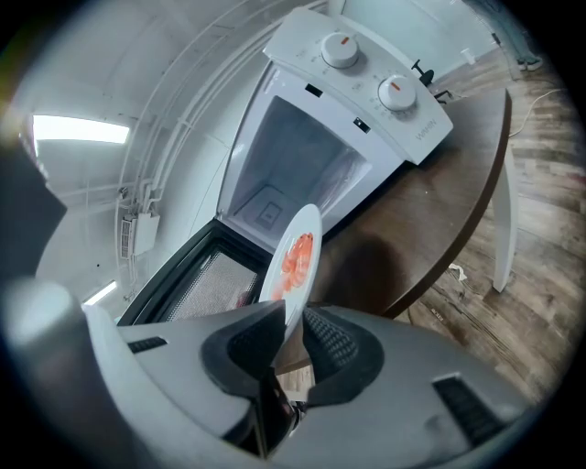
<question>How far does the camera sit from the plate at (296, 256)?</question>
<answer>0.156 meters</answer>
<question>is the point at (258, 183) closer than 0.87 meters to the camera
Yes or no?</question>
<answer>Yes</answer>
